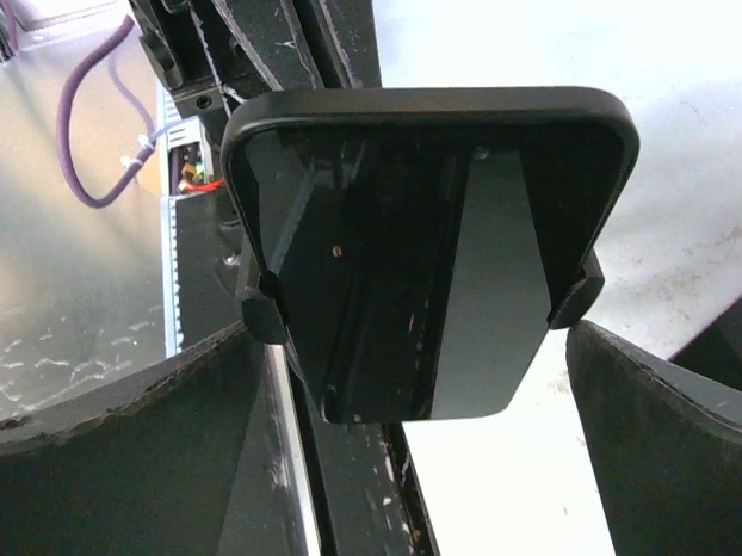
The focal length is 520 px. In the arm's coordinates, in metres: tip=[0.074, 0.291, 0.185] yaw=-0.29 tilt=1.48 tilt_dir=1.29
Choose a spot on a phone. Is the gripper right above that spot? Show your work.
Phone: pixel (426, 197)
Where the gripper would land: (412, 332)
Offset right in the picture ≈ 0.011 m
Offset up in the picture ≈ -0.003 m
Picture right, in the arm's axes = (cos(yaw), sin(yaw)) = (cos(-0.29), sin(-0.29)) = (0.958, -0.286)
Picture up, in the arm's axes = (-sin(yaw), cos(yaw)) = (0.286, 0.958)
Move = offset right · picture right + offset up · picture up = 0.011 · (0.958, -0.286) + (-0.003) · (0.286, 0.958) = (0.010, -0.006) m
New position = tip + move = (0.074, 0.291) + (0.010, -0.006) = (0.084, 0.285) m
Length of the move = √(0.010² + (-0.006)²) = 0.012 m
Lined up (within 0.02 m)? 0.012 < 0.02, so yes
